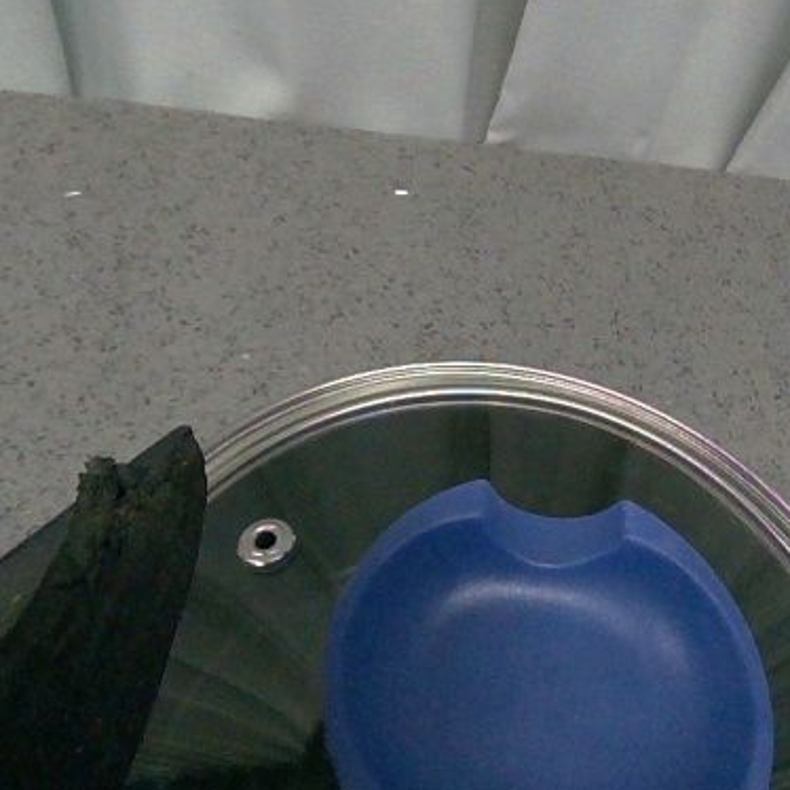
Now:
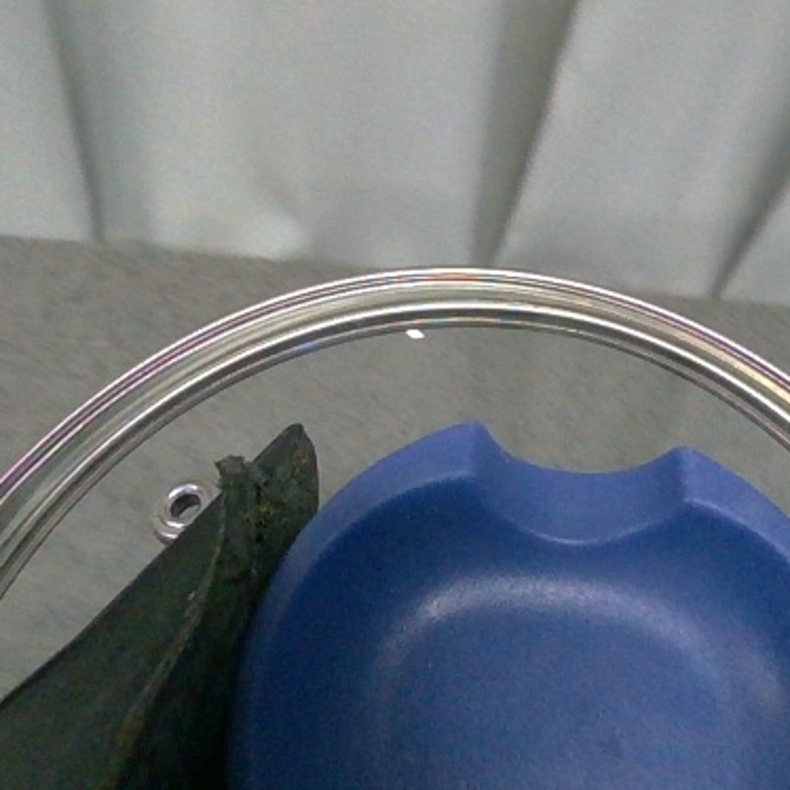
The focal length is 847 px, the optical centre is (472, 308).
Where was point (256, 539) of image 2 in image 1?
on the gripper
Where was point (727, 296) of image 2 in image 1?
[735, 169]
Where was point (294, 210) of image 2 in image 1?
[278, 64]
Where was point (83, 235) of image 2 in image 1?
[57, 88]
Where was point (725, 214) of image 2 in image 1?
[734, 77]
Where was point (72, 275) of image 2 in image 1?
[45, 128]
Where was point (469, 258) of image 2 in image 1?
[463, 117]
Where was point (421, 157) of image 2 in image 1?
[409, 1]
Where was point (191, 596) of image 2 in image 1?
on the gripper
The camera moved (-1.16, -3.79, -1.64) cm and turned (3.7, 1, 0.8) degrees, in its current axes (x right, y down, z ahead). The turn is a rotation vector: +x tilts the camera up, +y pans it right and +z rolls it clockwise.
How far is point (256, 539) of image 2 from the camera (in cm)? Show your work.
In image 1: it moves with the camera, so can't triangulate
Estimated depth ≈ 8.0 cm
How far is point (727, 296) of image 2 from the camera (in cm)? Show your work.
In image 1: (735, 169)
Lens distortion: small
Without the rotation = (735, 169) rotated by (-3.7, -1, -0.8) degrees = (715, 222)
Parallax in y = 222 - 296 = -74 px
Pixels from centre = 222 - 308 = -86 px
Depth = (focal length * move down - pixels from centre * move ahead) / parallax = (847 * (-3.79) - (-86) * (-1.64)) / (-74) = (-3210.13 - 141.04) / (-74) = -3351.17 / (-74) = 45.3 cm
